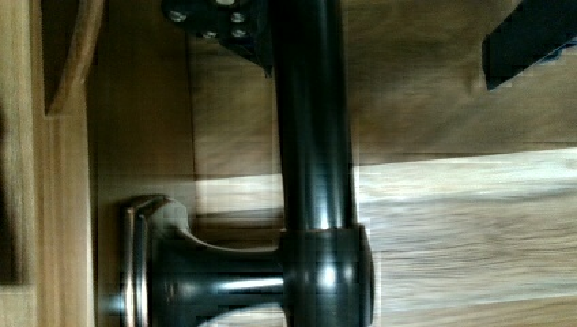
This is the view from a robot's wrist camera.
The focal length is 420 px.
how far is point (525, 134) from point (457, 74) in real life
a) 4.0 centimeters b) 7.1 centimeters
a
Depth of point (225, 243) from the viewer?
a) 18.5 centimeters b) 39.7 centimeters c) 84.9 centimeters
a
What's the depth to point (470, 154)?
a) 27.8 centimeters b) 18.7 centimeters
b
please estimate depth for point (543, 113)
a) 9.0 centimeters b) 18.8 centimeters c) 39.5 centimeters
b
